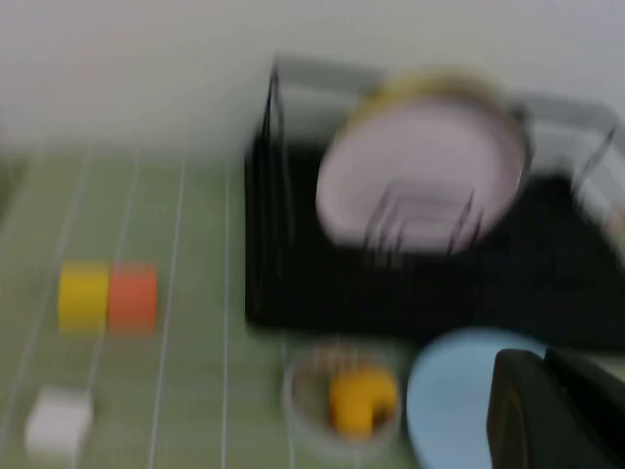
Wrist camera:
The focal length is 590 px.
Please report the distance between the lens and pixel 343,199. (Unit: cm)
Approximately 56.1 centimeters.

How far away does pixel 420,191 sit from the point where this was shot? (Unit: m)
0.560 meters.

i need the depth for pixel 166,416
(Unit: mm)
Pixel 166,416 sits about 446 millimeters away.

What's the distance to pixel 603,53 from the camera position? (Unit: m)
Roughly 0.657 meters from the viewpoint.

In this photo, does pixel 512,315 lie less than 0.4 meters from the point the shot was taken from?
no

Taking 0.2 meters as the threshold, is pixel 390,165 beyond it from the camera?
yes

